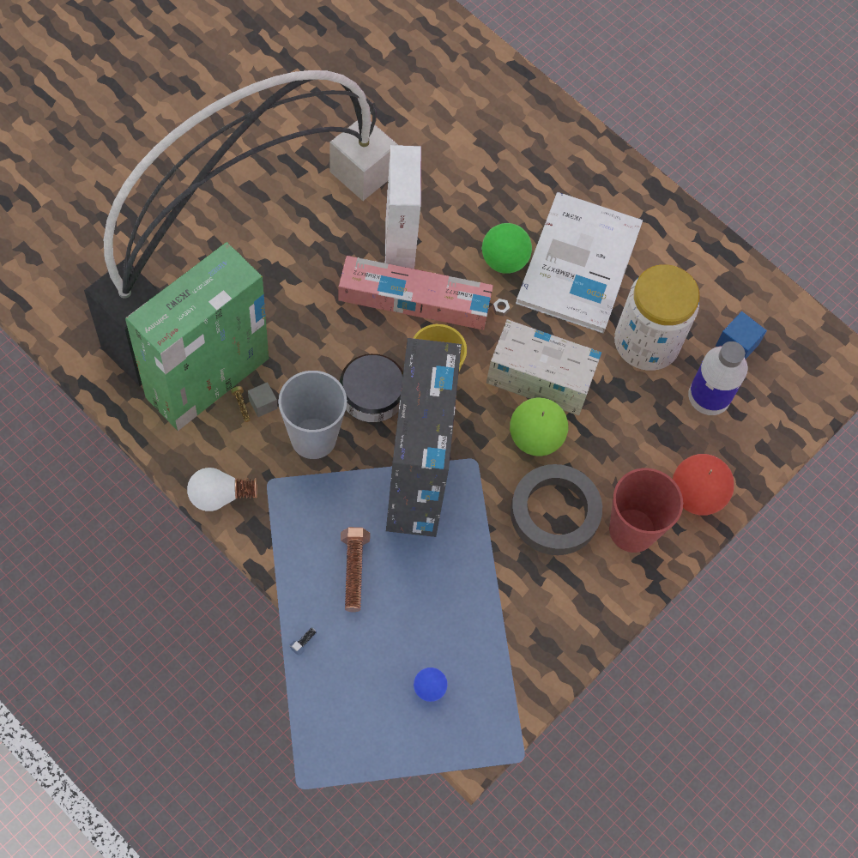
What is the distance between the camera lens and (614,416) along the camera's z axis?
195.1 cm

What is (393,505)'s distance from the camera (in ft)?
5.85

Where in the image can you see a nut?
[503, 304]

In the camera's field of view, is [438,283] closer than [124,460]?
Yes

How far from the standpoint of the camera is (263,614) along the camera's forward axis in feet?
8.67

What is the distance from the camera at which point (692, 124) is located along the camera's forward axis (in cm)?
313.3

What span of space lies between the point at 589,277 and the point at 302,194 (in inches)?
16.07

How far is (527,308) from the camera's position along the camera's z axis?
2009 millimetres

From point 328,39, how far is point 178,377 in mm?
649

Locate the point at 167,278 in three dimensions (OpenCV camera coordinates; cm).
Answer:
(-34.7, -20.0, 199.4)

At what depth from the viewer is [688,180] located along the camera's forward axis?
3075 millimetres

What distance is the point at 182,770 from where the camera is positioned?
99.37 inches

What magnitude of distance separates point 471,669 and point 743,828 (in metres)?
0.96

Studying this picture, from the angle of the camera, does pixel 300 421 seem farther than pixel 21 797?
No

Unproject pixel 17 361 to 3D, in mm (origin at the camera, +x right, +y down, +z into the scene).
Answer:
(-771, -126, 2816)

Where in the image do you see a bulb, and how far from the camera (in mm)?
[217,489], 1824 mm

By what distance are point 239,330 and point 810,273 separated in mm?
1551

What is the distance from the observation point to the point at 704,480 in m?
1.84

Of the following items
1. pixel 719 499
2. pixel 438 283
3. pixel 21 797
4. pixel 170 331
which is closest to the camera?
pixel 170 331
